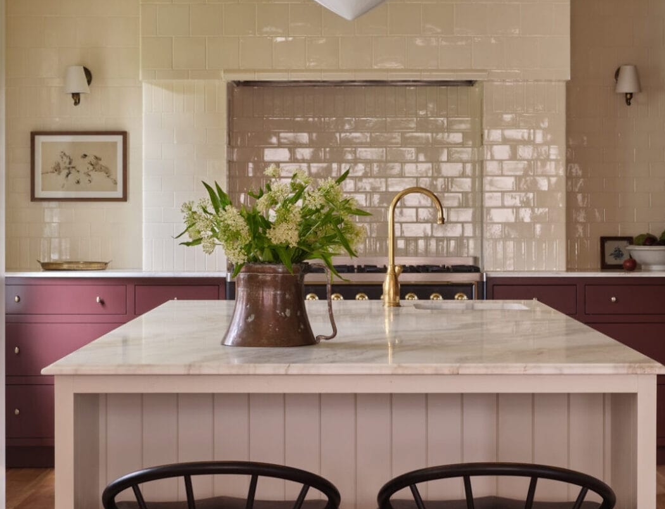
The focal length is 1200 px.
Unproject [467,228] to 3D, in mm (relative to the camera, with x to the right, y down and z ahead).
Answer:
(786, -150, 6953)

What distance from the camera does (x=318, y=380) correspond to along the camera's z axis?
2433 mm

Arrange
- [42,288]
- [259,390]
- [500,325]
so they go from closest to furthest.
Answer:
[259,390], [500,325], [42,288]

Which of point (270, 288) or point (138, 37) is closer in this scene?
point (270, 288)

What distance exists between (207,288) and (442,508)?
12.6 ft

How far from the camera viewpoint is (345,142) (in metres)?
7.04

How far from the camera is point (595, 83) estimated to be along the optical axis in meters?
6.97

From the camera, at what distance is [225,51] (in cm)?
666

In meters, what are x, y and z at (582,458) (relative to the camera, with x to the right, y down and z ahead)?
(0.57, 0.47, 2.73)

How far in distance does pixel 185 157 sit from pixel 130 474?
4.40 metres

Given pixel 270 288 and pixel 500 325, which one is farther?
pixel 500 325

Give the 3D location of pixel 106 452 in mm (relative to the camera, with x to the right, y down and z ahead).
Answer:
(-513, 451, 2732)

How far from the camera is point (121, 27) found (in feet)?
23.0

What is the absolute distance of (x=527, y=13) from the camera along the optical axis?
663 cm

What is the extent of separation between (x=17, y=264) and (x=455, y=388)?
509 cm

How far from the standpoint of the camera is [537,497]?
271 cm

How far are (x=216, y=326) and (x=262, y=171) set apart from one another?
4.06 metres

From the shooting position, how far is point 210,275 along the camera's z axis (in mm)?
6212

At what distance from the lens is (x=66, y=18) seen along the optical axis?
701cm

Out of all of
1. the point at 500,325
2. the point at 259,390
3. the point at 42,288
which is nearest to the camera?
the point at 259,390

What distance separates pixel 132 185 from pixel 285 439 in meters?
4.54

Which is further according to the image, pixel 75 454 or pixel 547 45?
pixel 547 45

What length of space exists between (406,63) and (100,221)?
79.7 inches
